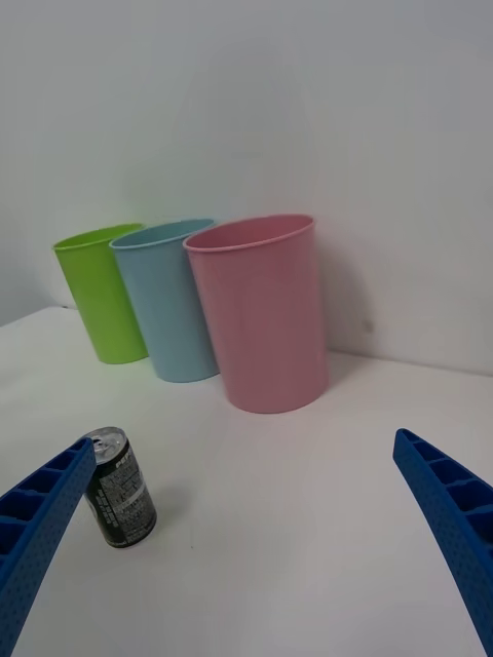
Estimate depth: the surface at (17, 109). about 84.9 cm
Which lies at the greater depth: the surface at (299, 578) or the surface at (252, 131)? the surface at (252, 131)
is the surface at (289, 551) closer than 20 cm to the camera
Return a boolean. false
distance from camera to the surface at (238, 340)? about 48.5 cm
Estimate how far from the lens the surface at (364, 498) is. about 37.7 cm
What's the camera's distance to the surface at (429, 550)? about 31.9 cm
